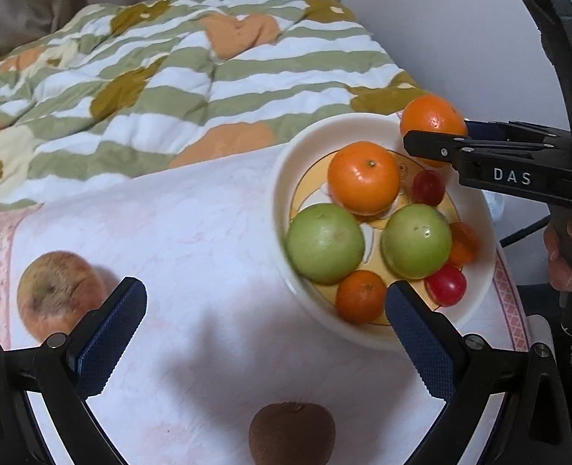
How far does the green-striped floral quilt at (131, 94) lie from the point of view of this shot? Use a full sentence.
Answer:
The range from the camera to the green-striped floral quilt at (131, 94) is 18.6in.
Give the depth of point (463, 239) relative to the camera. Tell me briefly.
Answer:
The camera's distance to point (463, 239) comes out to 7.6in.
What's the spatial distance between the cloth at (185, 240) and the green-striped floral quilt at (131, 94)? Use a full sentence.
Answer:
Measured point to point, the cloth at (185, 240) and the green-striped floral quilt at (131, 94) are 18.0in apart.
Is point (384, 217) out past 21in from the camera? True or false?
Answer:
false
Give me the direct distance from the brown kiwi at (291, 440) to the blotchy apple at (60, 296). Use a full sentence.
Answer:
Between the brown kiwi at (291, 440) and the blotchy apple at (60, 296), the distance is 6.3in.
More than 10in between the camera and the blotchy apple at (60, 296)? True or false?
Answer:
false
Tell me how far into the scene the cloth at (185, 240) sits, measured from the camera. Use a full sentence.
Answer:
The cloth at (185, 240) has a depth from the camera of 8.3in.
